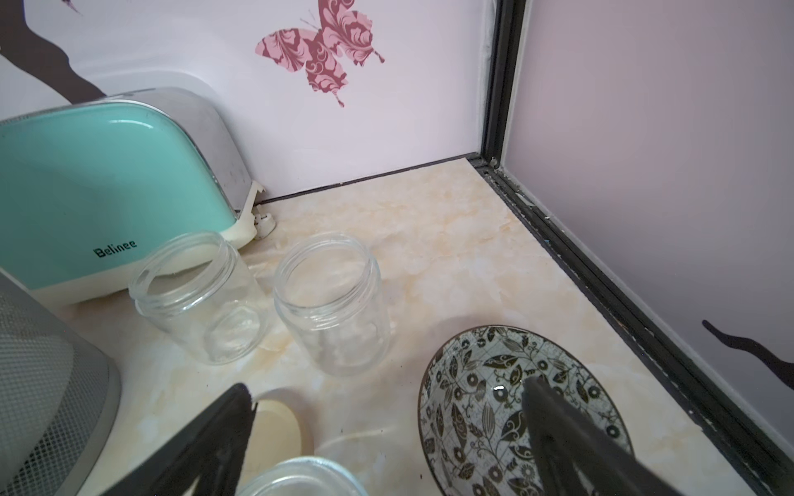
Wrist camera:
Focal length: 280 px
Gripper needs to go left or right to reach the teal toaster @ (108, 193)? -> Pretty sure it's left.
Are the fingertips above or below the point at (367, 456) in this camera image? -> The fingertips appear above the point at (367, 456) in the camera image.
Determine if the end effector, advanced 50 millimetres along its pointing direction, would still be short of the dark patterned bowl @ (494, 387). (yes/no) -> yes
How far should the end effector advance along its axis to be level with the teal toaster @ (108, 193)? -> 22.8 centimetres along the approach axis.
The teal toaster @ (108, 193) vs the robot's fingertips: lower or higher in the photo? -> The teal toaster @ (108, 193) is higher in the photo.
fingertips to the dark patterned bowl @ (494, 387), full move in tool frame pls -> It's 8.6 centimetres to the right, 11.2 centimetres down and 8.9 centimetres forward.
